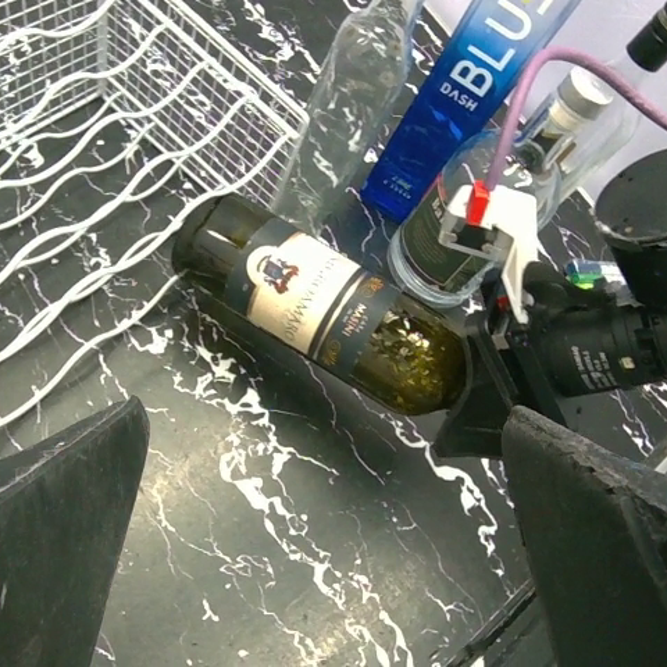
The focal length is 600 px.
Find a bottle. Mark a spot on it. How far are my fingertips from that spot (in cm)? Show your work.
Where the fingertips would meet: at (320, 411), depth ~ 14.9 cm
Bottle: at (264, 267), depth ~ 39.7 cm
Forward = object depth - fingertip depth = 39.7 - 14.9 = 24.8 cm
Right of the fingertips ~ -4.0 cm
Down from the fingertips ~ -6.5 cm
Straight-line distance = sqrt(forward**2 + right**2 + down**2) = sqrt(24.8**2 + (-4.0)**2 + (-6.5)**2) = 25.9 cm
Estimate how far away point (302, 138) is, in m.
0.453
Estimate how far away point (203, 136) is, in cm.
56.0
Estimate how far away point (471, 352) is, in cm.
34.1
